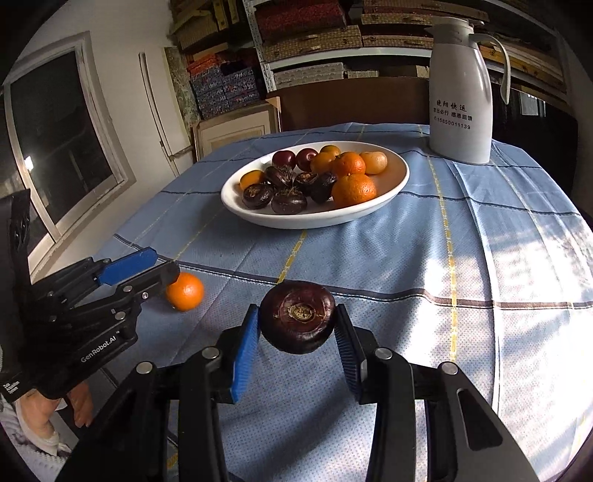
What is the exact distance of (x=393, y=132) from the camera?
1.572 ft

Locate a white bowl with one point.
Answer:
[400,178]

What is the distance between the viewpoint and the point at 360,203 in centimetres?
21.4

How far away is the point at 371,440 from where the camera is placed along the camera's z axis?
9.2cm

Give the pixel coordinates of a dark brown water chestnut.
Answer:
(297,315)

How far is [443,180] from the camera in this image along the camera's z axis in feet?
0.92

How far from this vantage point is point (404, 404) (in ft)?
0.16

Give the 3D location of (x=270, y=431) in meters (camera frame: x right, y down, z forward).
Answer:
(-0.017, 0.111, 0.109)

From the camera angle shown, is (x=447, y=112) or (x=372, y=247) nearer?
(x=372, y=247)

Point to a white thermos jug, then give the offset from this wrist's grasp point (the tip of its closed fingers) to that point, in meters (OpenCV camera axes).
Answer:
[461,96], offset (0.279, -0.304, 0.115)

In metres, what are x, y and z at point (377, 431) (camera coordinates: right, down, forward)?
(0.022, 0.048, 0.045)

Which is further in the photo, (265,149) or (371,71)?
(371,71)

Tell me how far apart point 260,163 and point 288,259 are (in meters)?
0.22

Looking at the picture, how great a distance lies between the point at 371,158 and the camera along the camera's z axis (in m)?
0.28

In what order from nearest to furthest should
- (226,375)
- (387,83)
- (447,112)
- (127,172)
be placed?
(226,375) < (447,112) < (387,83) < (127,172)

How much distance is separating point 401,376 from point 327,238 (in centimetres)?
18.1

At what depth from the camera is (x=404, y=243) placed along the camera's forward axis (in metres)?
0.21

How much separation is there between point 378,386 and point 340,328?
0.132ft

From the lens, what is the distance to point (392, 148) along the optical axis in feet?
1.32

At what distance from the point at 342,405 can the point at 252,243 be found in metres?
0.19
